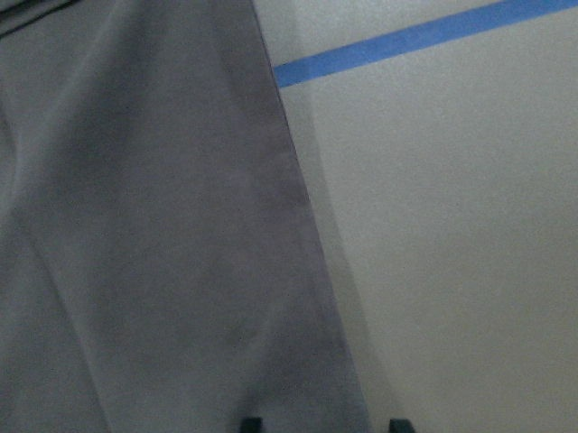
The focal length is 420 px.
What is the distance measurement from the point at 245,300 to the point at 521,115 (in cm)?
13.2

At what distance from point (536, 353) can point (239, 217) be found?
12.7 centimetres

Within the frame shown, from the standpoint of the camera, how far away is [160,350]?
0.589ft

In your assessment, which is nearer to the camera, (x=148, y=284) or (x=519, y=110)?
(x=519, y=110)

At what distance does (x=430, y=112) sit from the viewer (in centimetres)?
16.7

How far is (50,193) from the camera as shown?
0.613 feet

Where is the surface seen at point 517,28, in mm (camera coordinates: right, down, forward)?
(89, -73, 163)

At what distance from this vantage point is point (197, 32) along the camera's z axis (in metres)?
0.183

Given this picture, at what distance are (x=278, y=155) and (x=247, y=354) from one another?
84mm

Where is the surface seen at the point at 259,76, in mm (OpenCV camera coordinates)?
(-13, -60, 179)

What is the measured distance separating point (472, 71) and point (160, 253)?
0.490 ft

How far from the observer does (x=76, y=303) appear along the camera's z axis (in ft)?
0.608

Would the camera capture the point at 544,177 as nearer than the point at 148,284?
Yes

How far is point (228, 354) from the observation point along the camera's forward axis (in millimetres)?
173

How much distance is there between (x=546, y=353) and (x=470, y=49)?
0.397 feet

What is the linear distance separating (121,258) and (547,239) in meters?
0.175

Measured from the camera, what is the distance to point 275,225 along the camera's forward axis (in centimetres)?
17.5

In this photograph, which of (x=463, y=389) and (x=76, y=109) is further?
(x=76, y=109)

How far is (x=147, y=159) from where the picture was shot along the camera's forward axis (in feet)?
0.609

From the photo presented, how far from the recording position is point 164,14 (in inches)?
7.17

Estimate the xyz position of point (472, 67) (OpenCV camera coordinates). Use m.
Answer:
(0.072, -0.059, 0.165)
